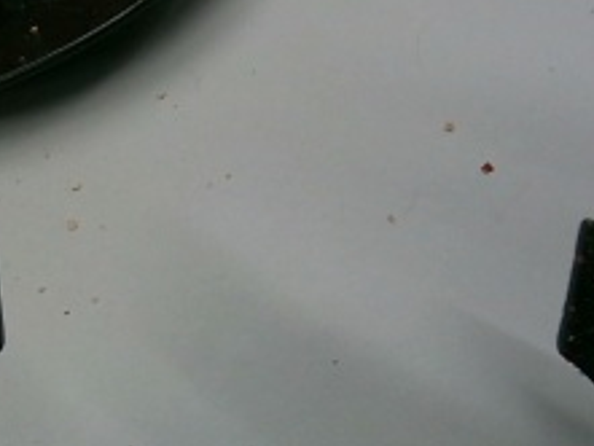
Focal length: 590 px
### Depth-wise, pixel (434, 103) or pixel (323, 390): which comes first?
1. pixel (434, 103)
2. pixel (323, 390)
2. pixel (323, 390)

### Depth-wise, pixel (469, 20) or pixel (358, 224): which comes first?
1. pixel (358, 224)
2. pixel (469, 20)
1. pixel (358, 224)

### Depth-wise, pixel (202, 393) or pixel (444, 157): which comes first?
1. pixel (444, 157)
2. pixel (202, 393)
2. pixel (202, 393)

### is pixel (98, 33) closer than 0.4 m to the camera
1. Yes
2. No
1. Yes

